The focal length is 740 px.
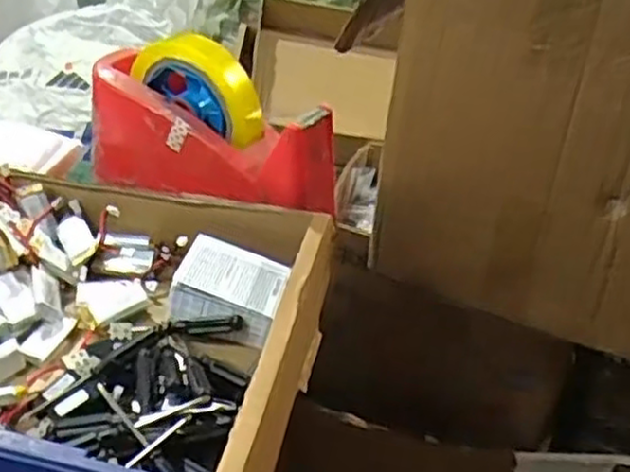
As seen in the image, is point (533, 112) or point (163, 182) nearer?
point (163, 182)

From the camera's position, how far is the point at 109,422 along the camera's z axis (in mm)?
359

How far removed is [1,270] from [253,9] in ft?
4.179

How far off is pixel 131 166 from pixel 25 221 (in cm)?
8.9

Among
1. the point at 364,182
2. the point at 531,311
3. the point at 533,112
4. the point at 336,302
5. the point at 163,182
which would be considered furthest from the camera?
the point at 364,182

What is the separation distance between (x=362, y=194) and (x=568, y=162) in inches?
16.06

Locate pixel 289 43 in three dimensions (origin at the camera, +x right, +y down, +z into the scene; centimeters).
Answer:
(-4.6, -33.9, 129.8)

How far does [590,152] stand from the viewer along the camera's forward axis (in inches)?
23.64

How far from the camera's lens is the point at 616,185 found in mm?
603

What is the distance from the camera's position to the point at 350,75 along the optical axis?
1.369m

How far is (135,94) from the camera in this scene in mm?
516

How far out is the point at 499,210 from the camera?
647 millimetres

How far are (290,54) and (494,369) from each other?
699 millimetres

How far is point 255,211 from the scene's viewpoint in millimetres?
484

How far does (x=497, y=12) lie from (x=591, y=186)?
0.522 feet

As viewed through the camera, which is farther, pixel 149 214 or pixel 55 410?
pixel 149 214

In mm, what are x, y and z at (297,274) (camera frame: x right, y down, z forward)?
(-10, 22, 417)

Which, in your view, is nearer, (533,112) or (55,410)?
(55,410)

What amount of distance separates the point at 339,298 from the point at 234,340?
1.423 feet

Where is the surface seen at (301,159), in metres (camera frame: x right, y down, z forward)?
(-0.009, -0.051, 0.485)

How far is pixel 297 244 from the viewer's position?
49.6cm

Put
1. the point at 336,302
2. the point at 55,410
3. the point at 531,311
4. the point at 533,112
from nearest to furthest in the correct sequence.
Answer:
the point at 55,410, the point at 533,112, the point at 531,311, the point at 336,302

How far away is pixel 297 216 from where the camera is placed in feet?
1.570
